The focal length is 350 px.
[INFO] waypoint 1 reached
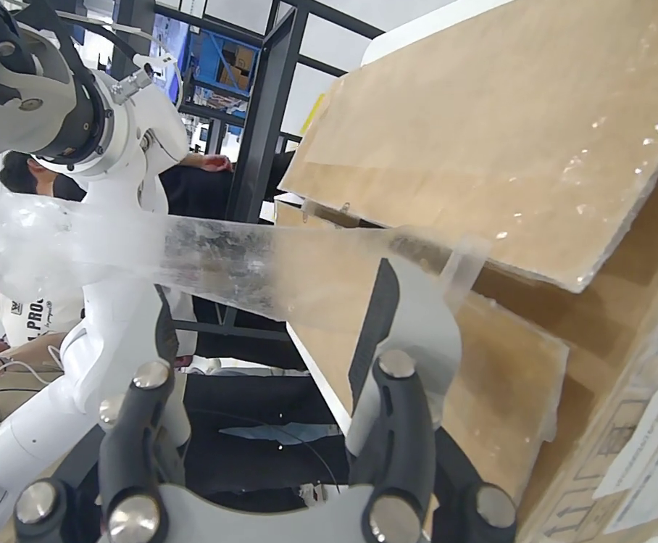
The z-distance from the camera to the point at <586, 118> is 121 mm.
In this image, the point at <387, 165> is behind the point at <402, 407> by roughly 139 mm.
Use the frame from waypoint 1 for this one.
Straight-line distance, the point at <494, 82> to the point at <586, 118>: 56 mm.
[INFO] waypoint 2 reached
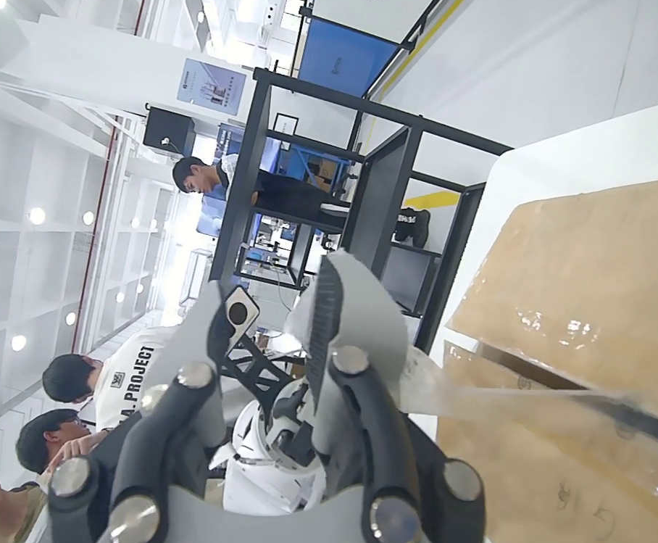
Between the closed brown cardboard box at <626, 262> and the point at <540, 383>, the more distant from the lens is the point at <540, 383>.
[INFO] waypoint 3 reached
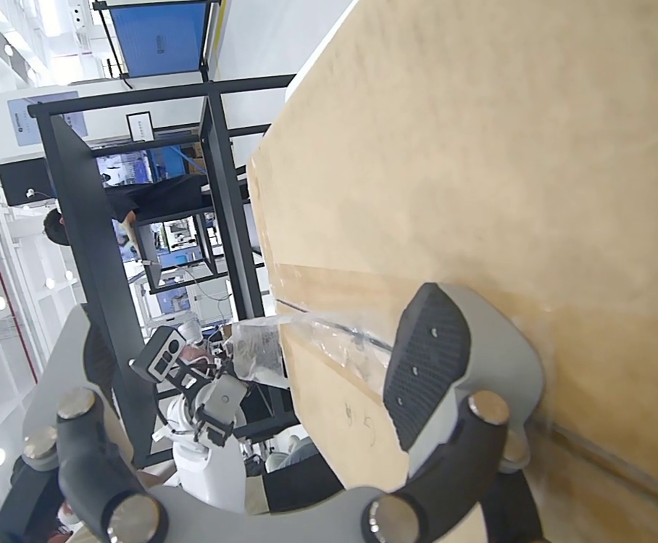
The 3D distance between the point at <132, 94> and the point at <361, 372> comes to 697 mm.
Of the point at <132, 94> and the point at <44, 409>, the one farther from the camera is the point at <132, 94>.
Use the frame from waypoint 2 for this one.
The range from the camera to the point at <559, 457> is 219 mm.
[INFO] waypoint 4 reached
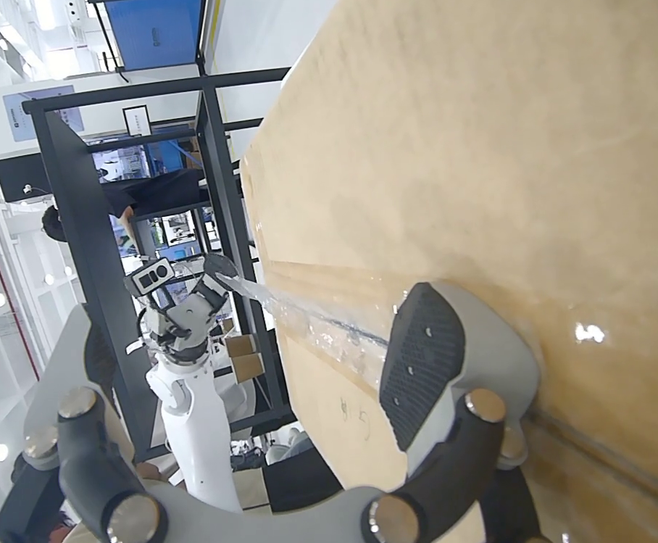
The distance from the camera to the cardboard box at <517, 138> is 83 mm.
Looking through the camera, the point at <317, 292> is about 213 mm away.
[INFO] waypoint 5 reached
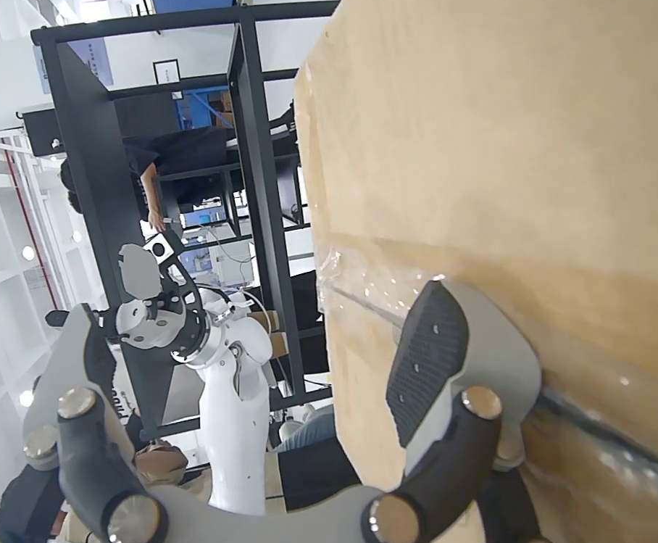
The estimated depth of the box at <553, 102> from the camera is 64 mm.
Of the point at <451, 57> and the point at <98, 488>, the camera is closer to the point at <98, 488>.
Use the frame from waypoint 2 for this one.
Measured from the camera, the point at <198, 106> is 3271 mm away.
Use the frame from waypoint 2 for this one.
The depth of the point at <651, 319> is 190 mm.
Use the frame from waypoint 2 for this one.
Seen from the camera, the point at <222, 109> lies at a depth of 3323 mm.
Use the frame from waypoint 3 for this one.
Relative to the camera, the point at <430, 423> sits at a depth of 85 mm.
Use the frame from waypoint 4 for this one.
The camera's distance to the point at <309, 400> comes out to 286 mm.
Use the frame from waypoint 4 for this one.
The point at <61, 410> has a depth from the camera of 68 mm.
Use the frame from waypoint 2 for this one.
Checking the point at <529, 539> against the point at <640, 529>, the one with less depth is the point at <640, 529>.
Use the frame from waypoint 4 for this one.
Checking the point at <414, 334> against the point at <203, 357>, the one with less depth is the point at <414, 334>.
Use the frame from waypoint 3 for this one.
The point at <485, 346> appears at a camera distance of 85 mm.
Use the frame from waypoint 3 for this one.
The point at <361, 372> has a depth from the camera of 181 mm.
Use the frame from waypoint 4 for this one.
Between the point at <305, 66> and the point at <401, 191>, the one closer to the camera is the point at <401, 191>.
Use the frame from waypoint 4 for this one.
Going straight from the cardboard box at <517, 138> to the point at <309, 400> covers 252 mm.
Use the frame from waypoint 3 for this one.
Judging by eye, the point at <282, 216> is 240 mm from the camera.
